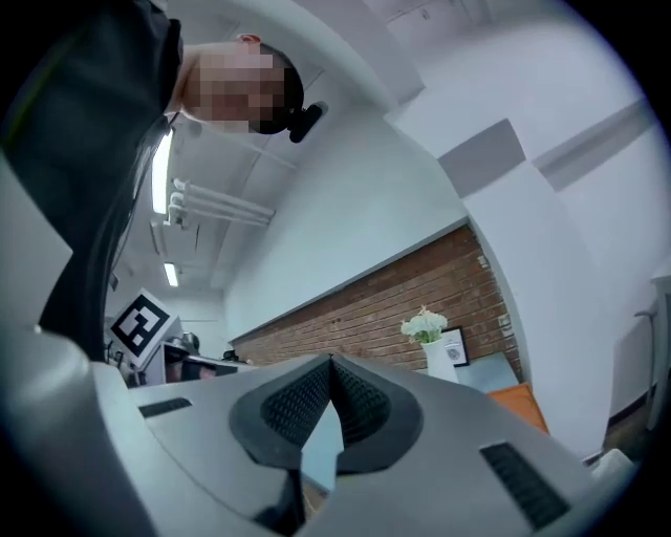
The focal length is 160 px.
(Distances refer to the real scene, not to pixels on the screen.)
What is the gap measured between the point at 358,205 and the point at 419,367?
1.141 metres

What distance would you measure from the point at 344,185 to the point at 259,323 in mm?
2072

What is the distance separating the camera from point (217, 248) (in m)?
2.845

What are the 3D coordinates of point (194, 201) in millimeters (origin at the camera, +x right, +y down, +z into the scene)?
(-1663, -896, 1437)

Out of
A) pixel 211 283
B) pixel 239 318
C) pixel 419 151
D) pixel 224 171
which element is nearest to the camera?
pixel 419 151

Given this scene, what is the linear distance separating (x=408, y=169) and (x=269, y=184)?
6.062 ft

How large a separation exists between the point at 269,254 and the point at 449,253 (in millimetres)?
1948

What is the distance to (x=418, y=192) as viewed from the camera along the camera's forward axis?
0.770 meters

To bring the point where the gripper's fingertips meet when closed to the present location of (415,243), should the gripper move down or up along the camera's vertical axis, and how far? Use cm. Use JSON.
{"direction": "up", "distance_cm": 22.6}

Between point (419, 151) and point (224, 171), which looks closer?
point (419, 151)

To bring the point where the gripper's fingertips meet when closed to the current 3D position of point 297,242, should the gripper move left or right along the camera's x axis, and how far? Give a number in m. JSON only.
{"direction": "left", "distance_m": 0.357}

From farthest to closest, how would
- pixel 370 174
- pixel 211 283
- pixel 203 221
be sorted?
pixel 211 283
pixel 203 221
pixel 370 174

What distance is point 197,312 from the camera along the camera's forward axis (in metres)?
3.885

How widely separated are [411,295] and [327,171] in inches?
51.54

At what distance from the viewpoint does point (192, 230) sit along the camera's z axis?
224.8 cm

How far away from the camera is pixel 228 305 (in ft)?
12.579

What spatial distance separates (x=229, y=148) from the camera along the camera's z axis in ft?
4.390

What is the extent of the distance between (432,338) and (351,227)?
2.856 feet

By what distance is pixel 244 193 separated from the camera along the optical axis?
1928 mm

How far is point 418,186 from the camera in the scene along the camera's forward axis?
2.523 ft

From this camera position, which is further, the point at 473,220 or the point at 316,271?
the point at 316,271

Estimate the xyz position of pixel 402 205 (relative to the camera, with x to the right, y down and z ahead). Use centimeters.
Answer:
(40.4, -41.8, 83.9)

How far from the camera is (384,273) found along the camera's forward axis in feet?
3.404

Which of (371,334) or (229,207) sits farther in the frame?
(229,207)

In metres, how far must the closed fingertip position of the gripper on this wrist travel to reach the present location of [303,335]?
1.623

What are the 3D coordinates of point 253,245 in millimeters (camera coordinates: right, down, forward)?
(-1396, -532, 2573)

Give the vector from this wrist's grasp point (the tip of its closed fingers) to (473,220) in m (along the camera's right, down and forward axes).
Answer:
(0.640, -0.304, 0.449)
